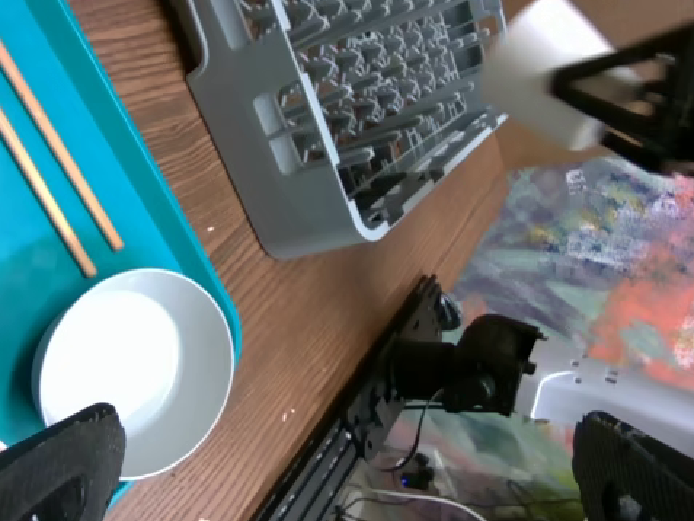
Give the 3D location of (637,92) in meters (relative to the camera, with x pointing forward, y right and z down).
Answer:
(0.280, 0.175, -0.101)

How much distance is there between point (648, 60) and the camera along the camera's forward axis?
0.270 m

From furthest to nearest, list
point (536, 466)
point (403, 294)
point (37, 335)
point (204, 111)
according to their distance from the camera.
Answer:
point (536, 466) > point (403, 294) > point (204, 111) > point (37, 335)

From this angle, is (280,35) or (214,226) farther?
(214,226)

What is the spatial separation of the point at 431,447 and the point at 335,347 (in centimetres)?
118.3

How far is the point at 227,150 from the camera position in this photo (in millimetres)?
381

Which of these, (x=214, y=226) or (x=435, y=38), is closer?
(x=214, y=226)

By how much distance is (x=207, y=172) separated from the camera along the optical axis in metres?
0.379

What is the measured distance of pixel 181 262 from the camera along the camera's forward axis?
349 millimetres

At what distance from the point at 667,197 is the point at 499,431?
796 millimetres

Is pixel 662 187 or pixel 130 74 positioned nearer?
pixel 130 74

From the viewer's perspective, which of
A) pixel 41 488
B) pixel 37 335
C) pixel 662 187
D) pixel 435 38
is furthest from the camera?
pixel 662 187

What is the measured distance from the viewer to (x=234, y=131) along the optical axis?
0.369 meters

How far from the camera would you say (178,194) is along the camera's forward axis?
35.6 centimetres

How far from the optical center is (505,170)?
35.80 inches

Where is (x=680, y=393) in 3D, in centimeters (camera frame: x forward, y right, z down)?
(38.5, 27.6, 11.0)

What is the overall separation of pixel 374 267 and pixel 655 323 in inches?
27.50

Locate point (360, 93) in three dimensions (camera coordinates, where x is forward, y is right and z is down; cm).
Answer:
(52.5, 1.5, -18.5)

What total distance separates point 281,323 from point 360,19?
341 mm

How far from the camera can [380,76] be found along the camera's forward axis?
55.3 cm

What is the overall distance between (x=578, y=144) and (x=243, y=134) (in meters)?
0.248

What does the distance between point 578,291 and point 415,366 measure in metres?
0.647

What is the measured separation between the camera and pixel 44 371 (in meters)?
0.243
